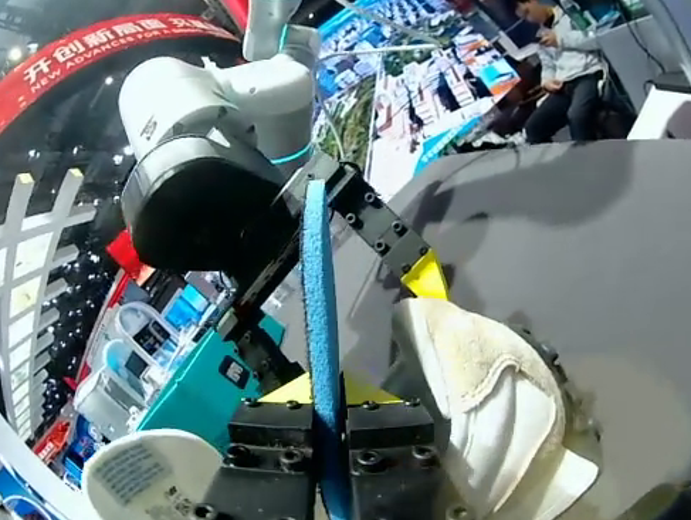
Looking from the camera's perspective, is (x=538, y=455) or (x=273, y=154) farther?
(x=273, y=154)

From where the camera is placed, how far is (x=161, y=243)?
4.82 inches

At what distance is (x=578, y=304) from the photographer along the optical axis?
6.11 inches

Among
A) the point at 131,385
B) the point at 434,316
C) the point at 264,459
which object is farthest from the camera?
the point at 131,385

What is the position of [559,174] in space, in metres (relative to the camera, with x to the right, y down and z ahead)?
(0.245, -0.099, 0.269)

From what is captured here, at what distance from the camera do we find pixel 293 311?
2.565 feet

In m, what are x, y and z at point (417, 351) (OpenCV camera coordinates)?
(0.022, 0.027, 0.086)

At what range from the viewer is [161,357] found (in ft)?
14.78

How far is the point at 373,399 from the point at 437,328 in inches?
1.20

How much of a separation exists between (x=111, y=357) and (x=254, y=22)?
5815 millimetres

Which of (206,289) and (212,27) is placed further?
(206,289)

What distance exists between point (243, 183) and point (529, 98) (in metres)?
3.89

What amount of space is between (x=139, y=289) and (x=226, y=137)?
7066 mm

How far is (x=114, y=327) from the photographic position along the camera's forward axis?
432.0cm

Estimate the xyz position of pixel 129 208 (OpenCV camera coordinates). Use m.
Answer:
(-0.097, -0.024, 0.109)

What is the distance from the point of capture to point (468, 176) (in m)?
0.50

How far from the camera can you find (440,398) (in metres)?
0.08

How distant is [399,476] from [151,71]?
1.138ft

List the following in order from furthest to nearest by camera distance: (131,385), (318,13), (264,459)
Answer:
(318,13) → (131,385) → (264,459)

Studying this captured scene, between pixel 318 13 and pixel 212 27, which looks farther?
pixel 318 13

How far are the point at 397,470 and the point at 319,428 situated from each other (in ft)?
0.10

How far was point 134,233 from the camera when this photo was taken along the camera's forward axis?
109 millimetres

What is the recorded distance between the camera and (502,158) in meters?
0.43
